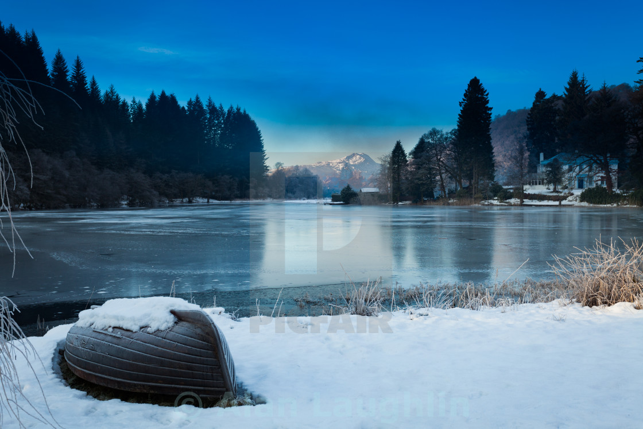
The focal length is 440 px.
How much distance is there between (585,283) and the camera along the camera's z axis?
6.21 meters

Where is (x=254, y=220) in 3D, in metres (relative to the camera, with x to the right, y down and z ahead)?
(-3.79, 0.33, 24.81)

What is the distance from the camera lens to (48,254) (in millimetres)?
11383

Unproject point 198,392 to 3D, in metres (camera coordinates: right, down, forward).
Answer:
(-0.88, 1.27, 3.13)

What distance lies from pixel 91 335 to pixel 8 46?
6293 cm

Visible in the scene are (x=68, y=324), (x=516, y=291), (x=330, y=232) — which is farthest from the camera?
(x=330, y=232)

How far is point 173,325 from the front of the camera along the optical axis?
318 cm

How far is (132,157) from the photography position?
6203 centimetres

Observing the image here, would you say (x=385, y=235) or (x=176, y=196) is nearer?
(x=385, y=235)

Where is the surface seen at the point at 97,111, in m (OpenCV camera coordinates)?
(-33.15, -15.28, 64.75)

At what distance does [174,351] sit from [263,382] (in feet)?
2.67

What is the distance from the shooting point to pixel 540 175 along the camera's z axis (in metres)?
60.1

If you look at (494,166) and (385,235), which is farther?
(494,166)

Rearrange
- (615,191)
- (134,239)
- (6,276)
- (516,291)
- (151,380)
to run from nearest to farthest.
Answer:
(151,380)
(516,291)
(6,276)
(134,239)
(615,191)

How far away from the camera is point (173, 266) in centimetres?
974

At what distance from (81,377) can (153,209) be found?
4223 cm

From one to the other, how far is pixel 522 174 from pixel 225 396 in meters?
52.2

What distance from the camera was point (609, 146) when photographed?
1695 inches

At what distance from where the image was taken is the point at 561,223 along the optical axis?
20.9 meters

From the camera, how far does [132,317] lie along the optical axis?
10.7 feet

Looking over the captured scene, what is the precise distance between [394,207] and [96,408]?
47345mm

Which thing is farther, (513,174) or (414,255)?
(513,174)

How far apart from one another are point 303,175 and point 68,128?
27392mm
